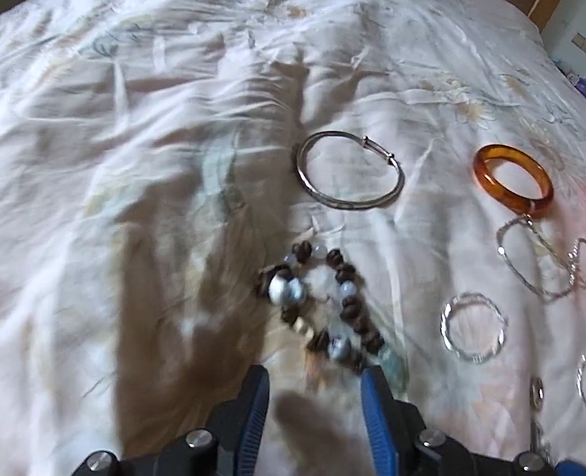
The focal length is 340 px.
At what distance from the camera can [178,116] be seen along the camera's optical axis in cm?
18.6

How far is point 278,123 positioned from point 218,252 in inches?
4.01

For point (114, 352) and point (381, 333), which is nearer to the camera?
point (114, 352)

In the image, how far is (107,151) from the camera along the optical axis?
17.1cm

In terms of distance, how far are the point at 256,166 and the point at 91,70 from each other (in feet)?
0.549

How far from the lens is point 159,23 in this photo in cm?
27.0

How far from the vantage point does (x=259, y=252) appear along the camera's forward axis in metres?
0.162

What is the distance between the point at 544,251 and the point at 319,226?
0.177 m

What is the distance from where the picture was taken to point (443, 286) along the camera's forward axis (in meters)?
0.174

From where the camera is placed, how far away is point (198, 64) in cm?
23.6

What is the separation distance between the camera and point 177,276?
0.454ft

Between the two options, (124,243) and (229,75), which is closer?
(124,243)

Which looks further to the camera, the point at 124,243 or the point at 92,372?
the point at 124,243

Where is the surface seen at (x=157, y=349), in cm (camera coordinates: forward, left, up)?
(11.3, 5.1, -4.0)

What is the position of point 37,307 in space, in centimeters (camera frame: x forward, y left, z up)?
(10.3, 10.1, -2.3)

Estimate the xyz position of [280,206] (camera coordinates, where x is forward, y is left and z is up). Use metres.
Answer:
(0.183, 0.007, 0.017)

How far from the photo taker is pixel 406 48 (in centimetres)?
36.9

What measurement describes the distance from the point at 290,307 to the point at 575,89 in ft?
3.877

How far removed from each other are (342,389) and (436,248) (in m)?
0.103

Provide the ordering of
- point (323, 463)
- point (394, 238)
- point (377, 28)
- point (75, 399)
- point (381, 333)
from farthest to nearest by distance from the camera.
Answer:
point (377, 28) → point (394, 238) → point (381, 333) → point (323, 463) → point (75, 399)

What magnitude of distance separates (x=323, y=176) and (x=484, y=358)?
5.61 inches

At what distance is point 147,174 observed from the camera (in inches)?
6.04

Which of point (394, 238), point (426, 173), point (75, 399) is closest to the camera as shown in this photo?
point (75, 399)
